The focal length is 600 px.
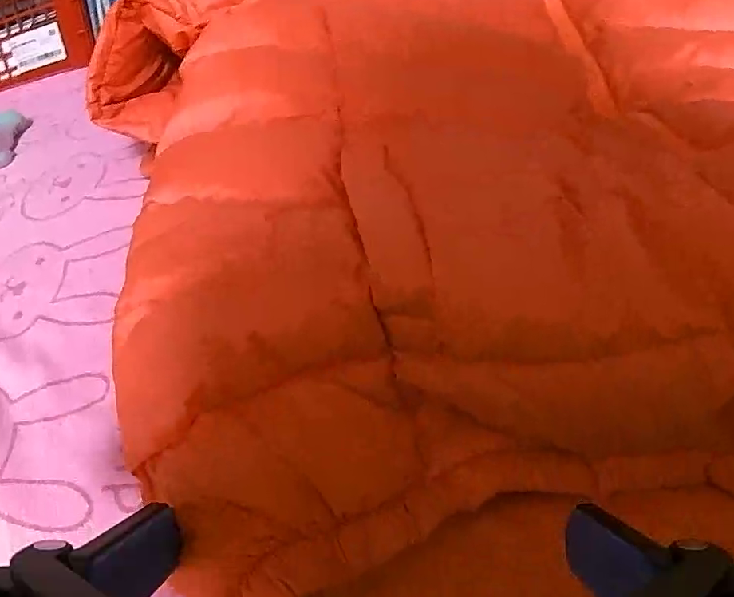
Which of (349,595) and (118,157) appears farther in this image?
(118,157)

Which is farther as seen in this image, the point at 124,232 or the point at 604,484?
the point at 124,232

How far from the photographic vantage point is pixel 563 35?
0.350 m

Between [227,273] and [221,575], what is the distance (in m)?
0.086

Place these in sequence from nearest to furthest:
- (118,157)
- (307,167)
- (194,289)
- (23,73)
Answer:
(194,289) < (307,167) < (118,157) < (23,73)

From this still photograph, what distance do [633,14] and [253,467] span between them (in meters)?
0.362

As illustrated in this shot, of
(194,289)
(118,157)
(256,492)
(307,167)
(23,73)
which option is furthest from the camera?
(23,73)

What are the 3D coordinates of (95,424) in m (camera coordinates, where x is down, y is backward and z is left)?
(0.048, -0.219, 0.110)

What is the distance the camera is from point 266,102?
263 millimetres

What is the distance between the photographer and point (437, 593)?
161 millimetres

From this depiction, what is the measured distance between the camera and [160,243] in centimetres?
19.8

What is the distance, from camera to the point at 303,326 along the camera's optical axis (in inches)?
6.39

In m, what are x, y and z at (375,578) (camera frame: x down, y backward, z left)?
(0.083, -0.164, -0.002)

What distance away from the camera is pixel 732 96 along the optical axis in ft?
0.891

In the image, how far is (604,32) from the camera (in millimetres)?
335

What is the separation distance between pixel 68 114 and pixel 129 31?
19.2cm

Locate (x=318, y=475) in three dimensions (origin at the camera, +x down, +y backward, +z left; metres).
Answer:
(0.047, -0.153, 0.013)

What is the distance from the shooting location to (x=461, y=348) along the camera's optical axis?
15.9 centimetres

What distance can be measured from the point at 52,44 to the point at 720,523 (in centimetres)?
64.8

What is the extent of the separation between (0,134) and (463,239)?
1.352ft

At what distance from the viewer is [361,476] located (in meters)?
0.158

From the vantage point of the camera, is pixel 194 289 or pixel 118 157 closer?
pixel 194 289

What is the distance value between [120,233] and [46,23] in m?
0.356
